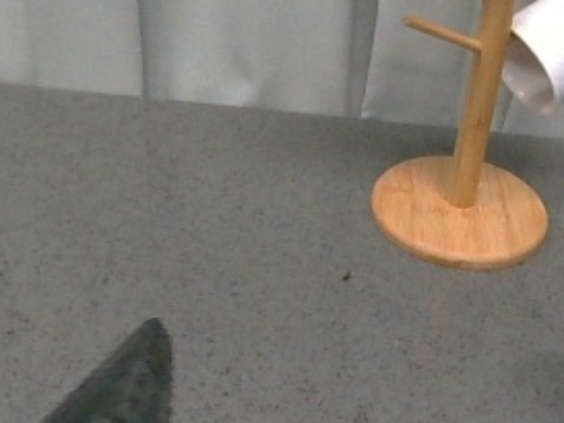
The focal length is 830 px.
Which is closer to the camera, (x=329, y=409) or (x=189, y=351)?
(x=329, y=409)

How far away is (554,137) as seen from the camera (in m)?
0.72

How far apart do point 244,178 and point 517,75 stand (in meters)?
0.22

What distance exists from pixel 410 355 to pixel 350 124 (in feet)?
0.93

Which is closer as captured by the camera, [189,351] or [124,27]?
[189,351]

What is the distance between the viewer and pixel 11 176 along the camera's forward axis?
24.79 inches

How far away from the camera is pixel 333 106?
726 millimetres

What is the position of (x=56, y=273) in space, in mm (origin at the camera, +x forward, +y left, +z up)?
(540, 146, -40)

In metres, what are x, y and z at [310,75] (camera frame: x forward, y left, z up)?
(0.711, -0.025, 0.118)

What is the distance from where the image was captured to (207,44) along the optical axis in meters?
0.72

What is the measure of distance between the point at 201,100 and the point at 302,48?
109 millimetres

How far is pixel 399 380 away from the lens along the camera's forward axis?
1.556ft

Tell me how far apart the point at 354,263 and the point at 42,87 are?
359 mm

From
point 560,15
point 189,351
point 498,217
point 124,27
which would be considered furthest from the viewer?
point 124,27

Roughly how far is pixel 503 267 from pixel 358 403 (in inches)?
6.52

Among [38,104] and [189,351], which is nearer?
[189,351]

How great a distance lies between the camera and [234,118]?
718 mm

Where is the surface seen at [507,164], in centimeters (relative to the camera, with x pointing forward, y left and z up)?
(67.8, -18.6, 3.9)

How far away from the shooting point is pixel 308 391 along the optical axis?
18.27 inches

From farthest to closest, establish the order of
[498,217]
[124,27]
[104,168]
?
1. [124,27]
2. [104,168]
3. [498,217]

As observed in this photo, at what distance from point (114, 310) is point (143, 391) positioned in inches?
17.21

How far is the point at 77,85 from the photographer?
2.454 ft

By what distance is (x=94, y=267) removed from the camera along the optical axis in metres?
0.55
